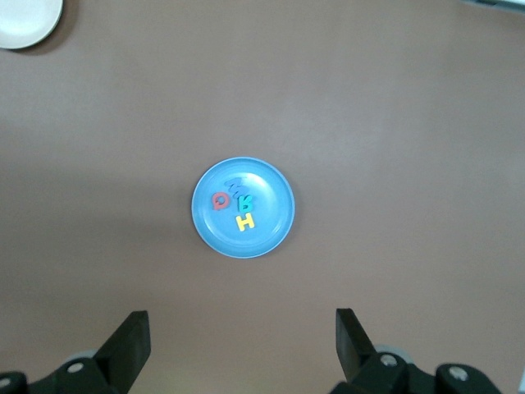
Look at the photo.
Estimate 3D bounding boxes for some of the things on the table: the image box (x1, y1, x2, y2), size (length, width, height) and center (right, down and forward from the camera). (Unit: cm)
- blue plate: [192, 157, 294, 259]; [19.3, 19.2, 1.7]; [-3.8, 2.2, 62.8] cm

